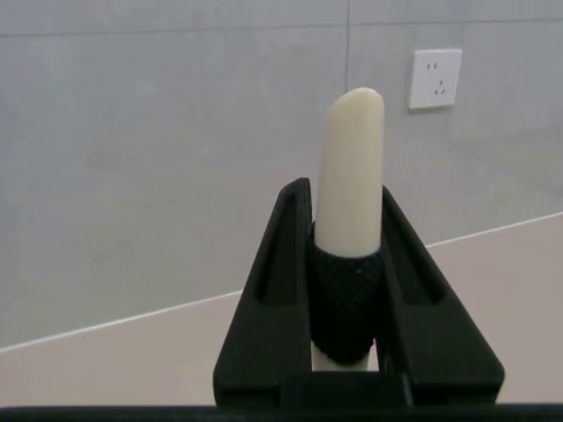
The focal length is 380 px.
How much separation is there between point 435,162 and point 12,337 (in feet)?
2.350

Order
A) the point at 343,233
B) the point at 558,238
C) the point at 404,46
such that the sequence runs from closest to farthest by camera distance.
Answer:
the point at 343,233 → the point at 404,46 → the point at 558,238

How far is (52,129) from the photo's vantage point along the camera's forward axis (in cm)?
46.5

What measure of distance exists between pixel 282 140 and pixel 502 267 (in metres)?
0.488

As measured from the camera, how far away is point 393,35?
0.562 meters

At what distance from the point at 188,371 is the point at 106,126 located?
0.330 m

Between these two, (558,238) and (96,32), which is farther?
(558,238)

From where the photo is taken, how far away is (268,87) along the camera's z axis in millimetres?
530

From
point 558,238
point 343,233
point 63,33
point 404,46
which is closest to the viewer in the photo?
point 343,233

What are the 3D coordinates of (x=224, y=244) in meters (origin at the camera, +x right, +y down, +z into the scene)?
(-0.087, 0.052, 0.606)

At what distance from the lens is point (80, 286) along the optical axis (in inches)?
21.72

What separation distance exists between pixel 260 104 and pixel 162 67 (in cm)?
13.3

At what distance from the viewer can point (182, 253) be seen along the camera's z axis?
588 millimetres

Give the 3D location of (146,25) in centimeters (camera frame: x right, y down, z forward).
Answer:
(-15.5, -21.4, 45.4)

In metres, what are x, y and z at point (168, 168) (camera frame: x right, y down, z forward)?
(-0.151, -0.058, 0.529)

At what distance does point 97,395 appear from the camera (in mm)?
485

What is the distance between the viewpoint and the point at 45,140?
1.534 feet

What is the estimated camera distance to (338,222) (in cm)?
8.6

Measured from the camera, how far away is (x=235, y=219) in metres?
0.595

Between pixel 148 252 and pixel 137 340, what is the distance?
0.418ft

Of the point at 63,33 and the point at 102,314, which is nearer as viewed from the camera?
the point at 63,33

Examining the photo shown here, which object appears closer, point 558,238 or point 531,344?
point 531,344

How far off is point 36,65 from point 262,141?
274 mm
